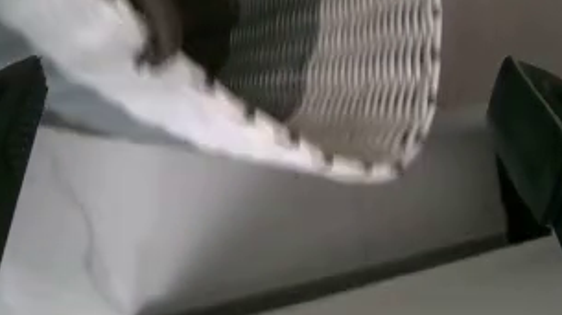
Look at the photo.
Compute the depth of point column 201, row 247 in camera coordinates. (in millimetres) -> Approximately 852 millimetres.
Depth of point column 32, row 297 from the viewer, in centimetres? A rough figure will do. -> Approximately 72 centimetres.
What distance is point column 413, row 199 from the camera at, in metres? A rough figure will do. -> Approximately 1.11 metres.
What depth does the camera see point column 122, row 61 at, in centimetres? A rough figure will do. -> Approximately 35 centimetres.
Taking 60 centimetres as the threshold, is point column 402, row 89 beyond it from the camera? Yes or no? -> No.
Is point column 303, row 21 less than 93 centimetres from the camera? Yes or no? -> Yes.
